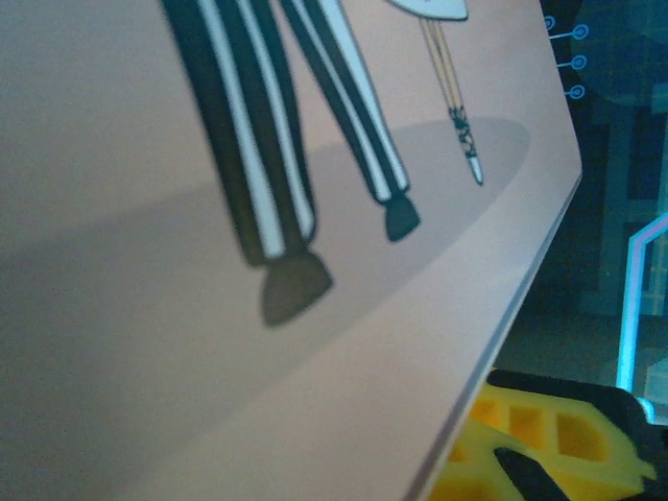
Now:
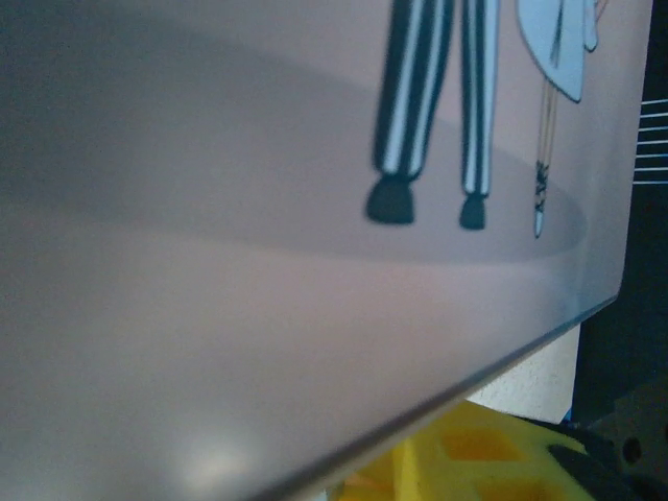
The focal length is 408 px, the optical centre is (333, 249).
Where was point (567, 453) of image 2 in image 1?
on the gripper
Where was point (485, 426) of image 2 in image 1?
on the gripper
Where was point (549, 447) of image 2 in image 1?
on the gripper
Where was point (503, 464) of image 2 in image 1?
on the gripper
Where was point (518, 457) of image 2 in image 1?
on the gripper
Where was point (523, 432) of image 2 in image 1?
on the gripper
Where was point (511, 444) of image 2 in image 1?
on the gripper
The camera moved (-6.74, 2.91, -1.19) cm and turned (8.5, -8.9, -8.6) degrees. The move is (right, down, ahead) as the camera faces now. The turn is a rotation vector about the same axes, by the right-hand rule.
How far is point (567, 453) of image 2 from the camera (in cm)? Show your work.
In image 1: it moves with the camera, so can't triangulate
Estimated depth: about 6.0 cm
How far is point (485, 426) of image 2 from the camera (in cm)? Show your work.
In image 1: it moves with the camera, so can't triangulate
Estimated depth: about 6.9 cm
